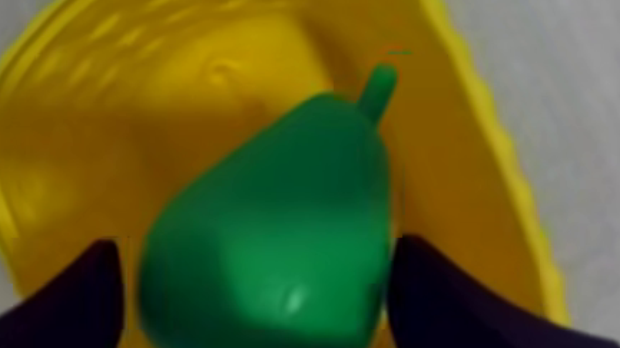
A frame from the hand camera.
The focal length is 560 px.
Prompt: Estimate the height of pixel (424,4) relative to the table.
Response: 111 millimeters

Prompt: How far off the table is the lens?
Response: 295 millimeters

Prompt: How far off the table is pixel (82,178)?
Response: 50 millimeters

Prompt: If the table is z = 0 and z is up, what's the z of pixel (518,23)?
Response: 0 millimeters

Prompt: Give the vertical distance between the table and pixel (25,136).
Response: 87 millimeters

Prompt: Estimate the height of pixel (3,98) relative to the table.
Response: 106 millimeters

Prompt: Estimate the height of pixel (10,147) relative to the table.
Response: 97 millimeters

